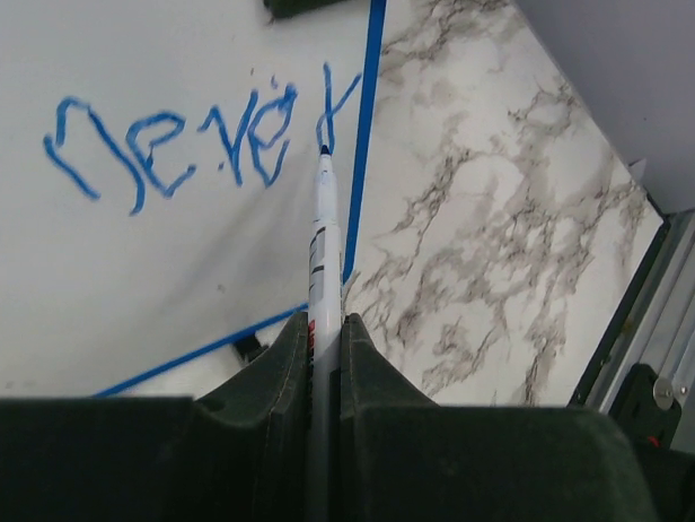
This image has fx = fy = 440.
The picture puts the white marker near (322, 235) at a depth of 136mm.
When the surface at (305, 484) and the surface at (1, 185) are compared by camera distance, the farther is the surface at (1, 185).
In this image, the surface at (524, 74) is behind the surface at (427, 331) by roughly 85mm.
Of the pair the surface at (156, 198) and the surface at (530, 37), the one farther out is the surface at (530, 37).
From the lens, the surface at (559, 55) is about 452mm away.
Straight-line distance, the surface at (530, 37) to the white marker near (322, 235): 379mm.
